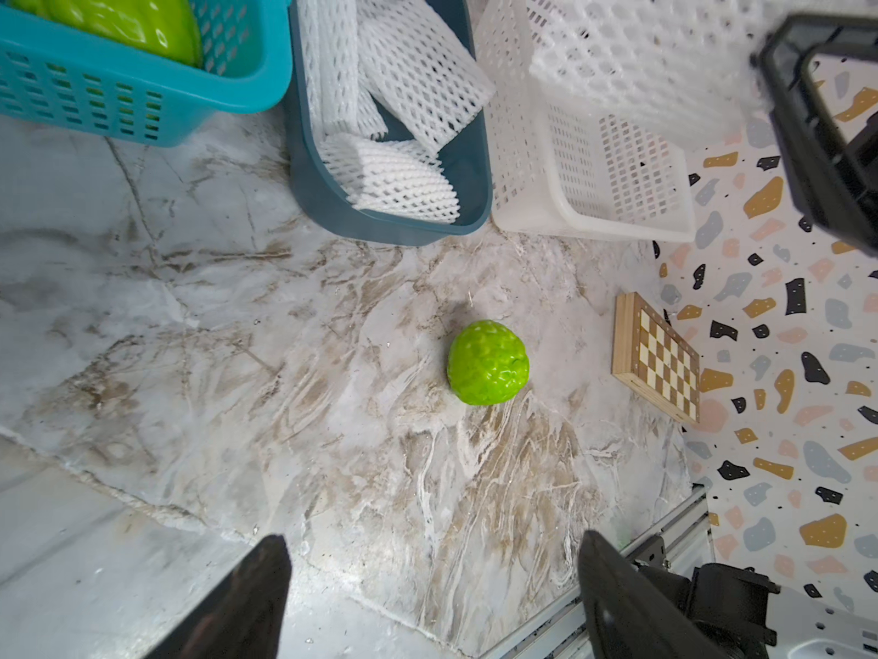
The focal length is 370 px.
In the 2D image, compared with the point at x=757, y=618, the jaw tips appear higher.
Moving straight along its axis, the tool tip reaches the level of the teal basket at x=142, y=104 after 14.1 cm.
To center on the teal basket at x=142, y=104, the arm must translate left.
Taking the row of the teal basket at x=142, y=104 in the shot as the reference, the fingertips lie below it.
